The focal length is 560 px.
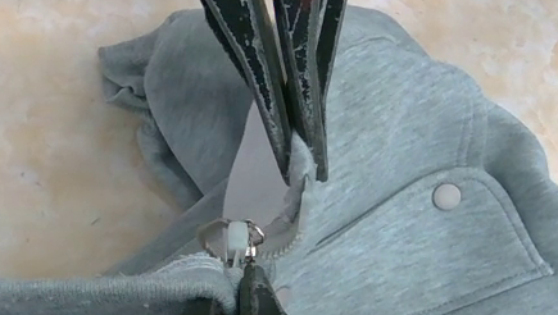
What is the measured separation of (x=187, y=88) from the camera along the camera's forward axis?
332 mm

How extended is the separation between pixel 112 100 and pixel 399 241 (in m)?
0.19

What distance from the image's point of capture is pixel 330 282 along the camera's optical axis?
306 mm

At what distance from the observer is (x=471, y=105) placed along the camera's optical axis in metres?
0.31

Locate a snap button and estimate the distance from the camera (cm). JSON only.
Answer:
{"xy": [448, 196], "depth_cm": 31.3}

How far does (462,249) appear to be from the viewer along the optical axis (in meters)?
0.31

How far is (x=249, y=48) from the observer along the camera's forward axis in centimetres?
15.9

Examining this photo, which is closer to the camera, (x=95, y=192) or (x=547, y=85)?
(x=95, y=192)

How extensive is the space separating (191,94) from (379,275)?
0.497ft

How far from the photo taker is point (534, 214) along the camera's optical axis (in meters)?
0.30

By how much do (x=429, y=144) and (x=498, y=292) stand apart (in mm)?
89

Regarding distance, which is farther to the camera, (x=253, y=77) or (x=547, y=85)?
(x=547, y=85)

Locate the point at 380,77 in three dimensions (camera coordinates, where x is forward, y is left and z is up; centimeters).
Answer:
(30.5, -5.3, 4.2)

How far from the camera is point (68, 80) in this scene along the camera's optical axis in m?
0.37

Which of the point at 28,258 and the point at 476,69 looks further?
the point at 476,69

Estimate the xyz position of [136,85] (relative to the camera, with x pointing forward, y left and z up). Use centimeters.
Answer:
(33.9, 8.8, 4.4)

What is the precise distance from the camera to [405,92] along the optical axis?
30.6cm

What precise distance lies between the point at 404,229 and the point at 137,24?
228 millimetres
